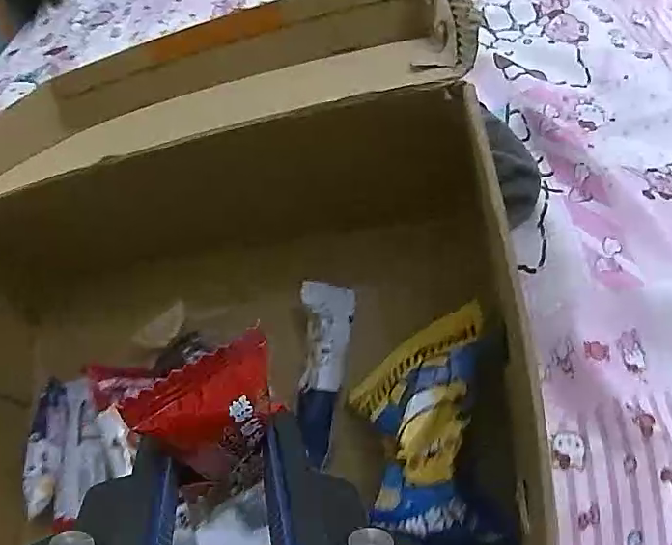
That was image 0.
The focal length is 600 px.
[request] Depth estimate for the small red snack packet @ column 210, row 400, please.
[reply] 10.6 centimeters
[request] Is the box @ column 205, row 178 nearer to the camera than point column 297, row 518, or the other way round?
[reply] point column 297, row 518
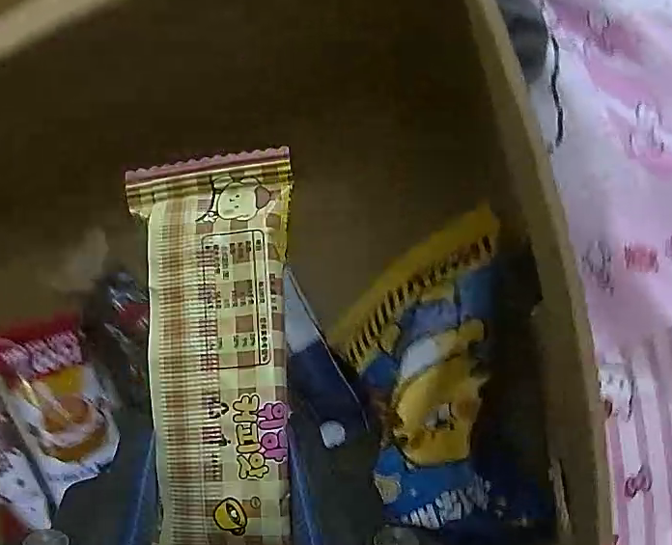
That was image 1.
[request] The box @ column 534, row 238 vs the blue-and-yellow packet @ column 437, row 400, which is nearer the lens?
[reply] the box
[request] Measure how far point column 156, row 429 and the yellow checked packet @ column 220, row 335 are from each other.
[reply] 2.3 centimeters
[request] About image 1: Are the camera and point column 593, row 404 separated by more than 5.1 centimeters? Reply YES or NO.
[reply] YES
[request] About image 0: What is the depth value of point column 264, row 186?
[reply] 27.6 centimeters
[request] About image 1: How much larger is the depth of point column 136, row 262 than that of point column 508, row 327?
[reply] 6.1 centimeters
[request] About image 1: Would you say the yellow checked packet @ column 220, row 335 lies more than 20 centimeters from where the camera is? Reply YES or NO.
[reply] NO
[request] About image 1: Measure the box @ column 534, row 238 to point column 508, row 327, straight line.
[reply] 5.4 centimeters
